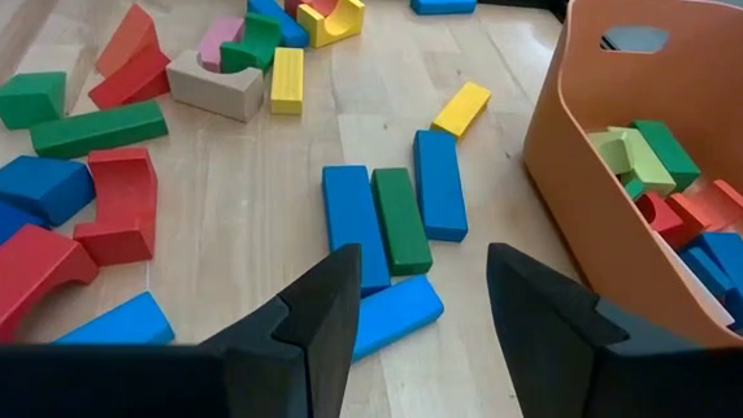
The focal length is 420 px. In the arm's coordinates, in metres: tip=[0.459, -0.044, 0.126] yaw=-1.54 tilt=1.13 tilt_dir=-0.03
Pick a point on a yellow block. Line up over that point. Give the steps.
Yellow block: pixel (287, 65)
Where the gripper would land: (376, 406)
Error right in the picture ≈ -0.079 m
Error up in the picture ≈ 0.240 m
Picture right, in the arm's axes = (cos(yaw), sin(yaw)) = (cos(-1.54), sin(-1.54)) = (0.031, -1.000)
Picture up, in the arm's axes = (-sin(yaw), cos(yaw)) = (1.000, 0.031)
Move = error right * picture right + error up * picture up = -0.079 * (0.031, -1.000) + 0.240 * (1.000, 0.031) = (0.238, 0.086) m
Goal = tip + move = (0.459, -0.044) + (0.238, 0.086) = (0.697, 0.042) m
Distance to move = sqrt(0.238^2 + 0.086^2) = 0.253 m
Lined up already (within 0.02 m)? 0.253 >= 0.02, so no
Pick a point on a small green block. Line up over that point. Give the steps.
Small green block: pixel (27, 100)
Where the gripper would land: (376, 406)
Error right in the picture ≈ -0.225 m
Error up in the picture ≈ 0.156 m
Picture right, in the arm's axes = (cos(yaw), sin(yaw)) = (cos(-1.54), sin(-1.54)) = (0.031, -1.000)
Picture up, in the arm's axes = (-sin(yaw), cos(yaw)) = (1.000, 0.031)
Move = error right * picture right + error up * picture up = -0.225 * (0.031, -1.000) + 0.156 * (1.000, 0.031) = (0.149, 0.230) m
Goal = tip + move = (0.459, -0.044) + (0.149, 0.230) = (0.608, 0.186) m
Distance to move = sqrt(0.149^2 + 0.230^2) = 0.274 m
Lined up already (within 0.02 m)? 0.274 >= 0.02, so no
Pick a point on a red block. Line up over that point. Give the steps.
Red block: pixel (39, 261)
Where the gripper would land: (376, 406)
Error right in the picture ≈ -0.158 m
Error up in the picture ≈ 0.044 m
Picture right, in the arm's axes = (cos(yaw), sin(yaw)) = (cos(-1.54), sin(-1.54)) = (0.031, -1.000)
Picture up, in the arm's axes = (-sin(yaw), cos(yaw)) = (1.000, 0.031)
Move = error right * picture right + error up * picture up = -0.158 * (0.031, -1.000) + 0.044 * (1.000, 0.031) = (0.039, 0.159) m
Goal = tip + move = (0.459, -0.044) + (0.039, 0.159) = (0.498, 0.115) m
Distance to move = sqrt(0.039^2 + 0.159^2) = 0.164 m
Lined up already (within 0.02 m)? 0.164 >= 0.02, so no
